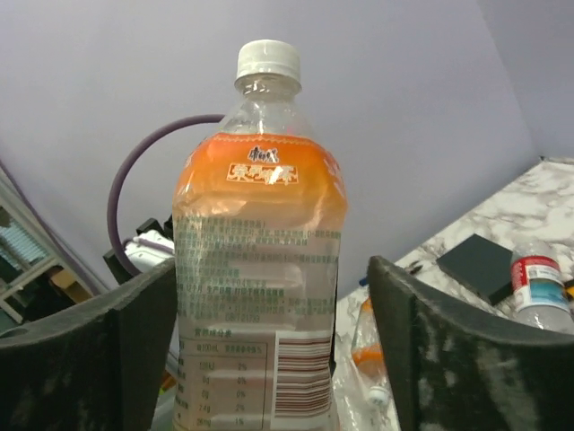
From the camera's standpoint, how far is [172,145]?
2.381 feet

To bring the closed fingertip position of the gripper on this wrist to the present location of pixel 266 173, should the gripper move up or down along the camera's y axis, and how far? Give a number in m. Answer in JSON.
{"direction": "up", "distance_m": 0.035}

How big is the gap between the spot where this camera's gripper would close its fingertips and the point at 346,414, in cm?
52.0

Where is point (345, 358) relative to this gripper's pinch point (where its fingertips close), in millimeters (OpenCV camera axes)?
(110, 243, 505)

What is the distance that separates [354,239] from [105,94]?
62.1 cm

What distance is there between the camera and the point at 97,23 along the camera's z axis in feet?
2.128

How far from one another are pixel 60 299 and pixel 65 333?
264.5 cm

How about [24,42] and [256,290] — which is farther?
[24,42]

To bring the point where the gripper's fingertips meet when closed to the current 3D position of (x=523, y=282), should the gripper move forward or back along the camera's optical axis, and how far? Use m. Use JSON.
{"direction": "forward", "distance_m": 0.356}

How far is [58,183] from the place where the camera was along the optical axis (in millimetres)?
709

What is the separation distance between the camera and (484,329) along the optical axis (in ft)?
0.229

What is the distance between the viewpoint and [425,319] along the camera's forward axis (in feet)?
0.281

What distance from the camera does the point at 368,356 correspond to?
1.920 feet

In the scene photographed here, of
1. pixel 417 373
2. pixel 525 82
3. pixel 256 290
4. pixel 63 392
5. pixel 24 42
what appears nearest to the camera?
pixel 63 392

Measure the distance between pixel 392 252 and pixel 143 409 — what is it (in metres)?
0.836

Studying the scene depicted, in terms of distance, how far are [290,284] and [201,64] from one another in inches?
26.94

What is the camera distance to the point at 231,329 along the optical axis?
12.3cm

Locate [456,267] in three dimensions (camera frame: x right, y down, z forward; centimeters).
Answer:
(32.1, 9.4, 67.4)

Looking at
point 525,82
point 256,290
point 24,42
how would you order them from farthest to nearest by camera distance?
1. point 525,82
2. point 24,42
3. point 256,290

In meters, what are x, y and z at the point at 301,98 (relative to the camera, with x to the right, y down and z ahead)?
(0.026, -0.255, 0.749)

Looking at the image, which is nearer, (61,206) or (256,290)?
(256,290)

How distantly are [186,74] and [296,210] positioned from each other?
67.2 cm

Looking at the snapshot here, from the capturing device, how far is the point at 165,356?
0.408ft

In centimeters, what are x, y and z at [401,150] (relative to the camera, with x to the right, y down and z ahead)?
(26.0, -15.8, 81.8)

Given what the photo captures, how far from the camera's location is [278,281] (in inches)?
4.86

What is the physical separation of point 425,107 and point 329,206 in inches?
30.62

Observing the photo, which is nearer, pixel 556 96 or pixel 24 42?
pixel 24 42
